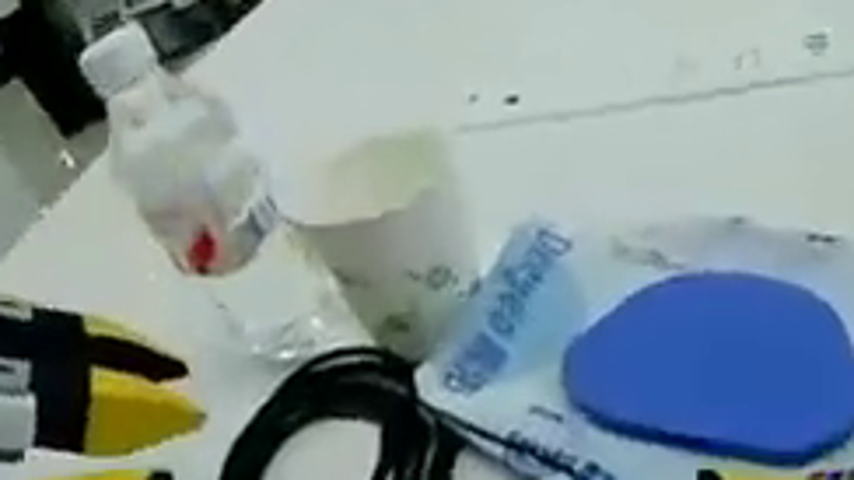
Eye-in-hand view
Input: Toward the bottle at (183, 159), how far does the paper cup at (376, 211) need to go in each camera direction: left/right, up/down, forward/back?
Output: left 3.5 inches; up 0.9 inches; forward 0.4 inches
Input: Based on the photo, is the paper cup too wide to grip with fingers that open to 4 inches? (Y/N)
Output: N
